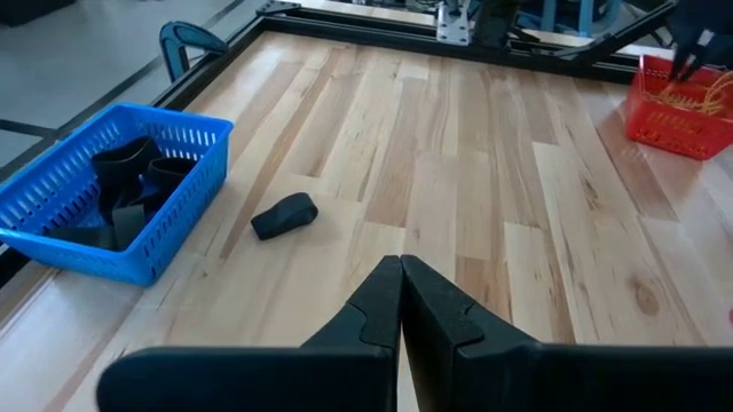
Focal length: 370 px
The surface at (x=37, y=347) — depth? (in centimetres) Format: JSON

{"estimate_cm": 23.2}

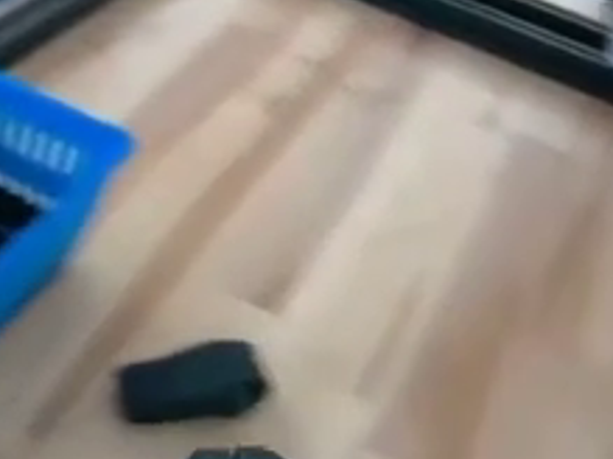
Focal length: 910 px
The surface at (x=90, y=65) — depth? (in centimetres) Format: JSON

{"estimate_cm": 48.3}

